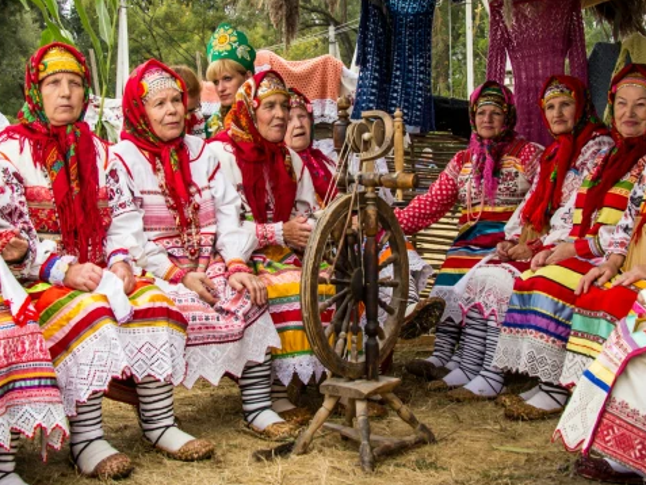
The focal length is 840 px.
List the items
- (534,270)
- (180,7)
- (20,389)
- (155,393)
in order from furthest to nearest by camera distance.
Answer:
(180,7) > (534,270) > (155,393) > (20,389)

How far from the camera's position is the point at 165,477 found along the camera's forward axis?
11.0ft

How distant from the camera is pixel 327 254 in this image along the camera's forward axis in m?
3.45

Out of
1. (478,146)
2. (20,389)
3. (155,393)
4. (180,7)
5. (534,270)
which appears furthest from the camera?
(180,7)

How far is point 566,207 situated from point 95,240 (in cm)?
250

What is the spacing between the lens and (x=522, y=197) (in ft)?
16.5

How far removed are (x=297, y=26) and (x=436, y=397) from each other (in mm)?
2823

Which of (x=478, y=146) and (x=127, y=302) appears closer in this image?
(x=127, y=302)

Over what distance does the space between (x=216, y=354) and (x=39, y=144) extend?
1.21 m

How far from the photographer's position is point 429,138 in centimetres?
641

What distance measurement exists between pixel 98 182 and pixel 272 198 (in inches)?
41.8

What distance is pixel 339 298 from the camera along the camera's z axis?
3457 millimetres

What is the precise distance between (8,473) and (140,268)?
3.55ft

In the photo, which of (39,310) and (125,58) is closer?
(39,310)

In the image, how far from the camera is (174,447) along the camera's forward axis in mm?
3562

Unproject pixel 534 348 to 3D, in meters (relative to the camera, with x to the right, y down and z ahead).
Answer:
(1.01, 0.51, 4.01)

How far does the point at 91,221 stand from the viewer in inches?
145

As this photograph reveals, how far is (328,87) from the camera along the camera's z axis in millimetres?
6968

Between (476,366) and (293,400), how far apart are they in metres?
1.05

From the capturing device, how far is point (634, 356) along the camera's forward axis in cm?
237

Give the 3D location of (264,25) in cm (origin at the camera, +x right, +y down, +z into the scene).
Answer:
(-200, -745, 2840)

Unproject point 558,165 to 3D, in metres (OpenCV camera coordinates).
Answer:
(1.32, -0.43, 4.64)

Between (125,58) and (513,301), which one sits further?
(125,58)
